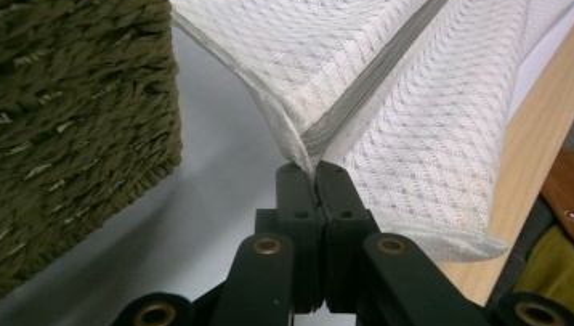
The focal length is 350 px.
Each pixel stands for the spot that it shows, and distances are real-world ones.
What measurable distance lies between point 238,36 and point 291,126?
0.071m

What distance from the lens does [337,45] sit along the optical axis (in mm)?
172

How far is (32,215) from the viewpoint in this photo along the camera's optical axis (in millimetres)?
86

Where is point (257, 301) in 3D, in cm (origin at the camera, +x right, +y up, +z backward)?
(-0.5, -2.3, -5.6)

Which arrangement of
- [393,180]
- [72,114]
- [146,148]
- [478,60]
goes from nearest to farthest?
[72,114], [146,148], [393,180], [478,60]

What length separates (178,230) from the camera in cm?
12.9

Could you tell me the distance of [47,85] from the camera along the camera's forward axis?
0.207 feet

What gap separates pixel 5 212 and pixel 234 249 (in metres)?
0.073

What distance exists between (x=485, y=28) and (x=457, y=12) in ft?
0.072

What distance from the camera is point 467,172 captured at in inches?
6.15

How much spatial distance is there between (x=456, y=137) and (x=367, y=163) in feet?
0.160

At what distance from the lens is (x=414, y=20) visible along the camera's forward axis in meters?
0.219

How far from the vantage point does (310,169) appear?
0.370 ft

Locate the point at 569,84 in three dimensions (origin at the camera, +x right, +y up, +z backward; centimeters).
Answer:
(21.3, 5.9, -26.8)

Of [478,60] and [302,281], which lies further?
[478,60]

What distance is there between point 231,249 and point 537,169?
198 mm

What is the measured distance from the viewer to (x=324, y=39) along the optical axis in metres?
0.173

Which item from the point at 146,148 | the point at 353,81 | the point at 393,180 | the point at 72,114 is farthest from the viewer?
the point at 353,81

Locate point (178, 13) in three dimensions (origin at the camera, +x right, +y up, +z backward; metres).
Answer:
(-0.053, 0.073, -0.170)

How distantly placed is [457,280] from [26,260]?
174 mm

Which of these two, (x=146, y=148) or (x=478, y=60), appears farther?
(x=478, y=60)

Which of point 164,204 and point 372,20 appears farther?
point 372,20

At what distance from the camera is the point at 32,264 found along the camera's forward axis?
10.1 cm
